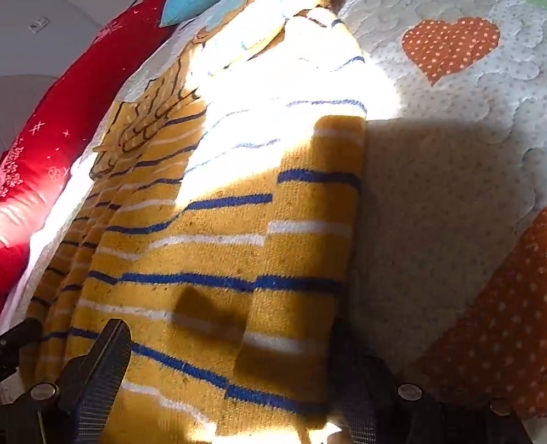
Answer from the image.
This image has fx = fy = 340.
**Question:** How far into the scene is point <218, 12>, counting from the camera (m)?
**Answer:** Roughly 0.518 m

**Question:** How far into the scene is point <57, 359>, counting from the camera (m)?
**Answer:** Roughly 0.199 m

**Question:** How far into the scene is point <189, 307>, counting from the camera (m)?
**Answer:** Roughly 0.143 m

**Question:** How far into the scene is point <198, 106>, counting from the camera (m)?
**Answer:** Roughly 0.283 m

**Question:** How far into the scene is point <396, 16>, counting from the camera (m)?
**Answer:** Roughly 0.181 m

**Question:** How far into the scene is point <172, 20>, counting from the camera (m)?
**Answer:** Roughly 0.610 m

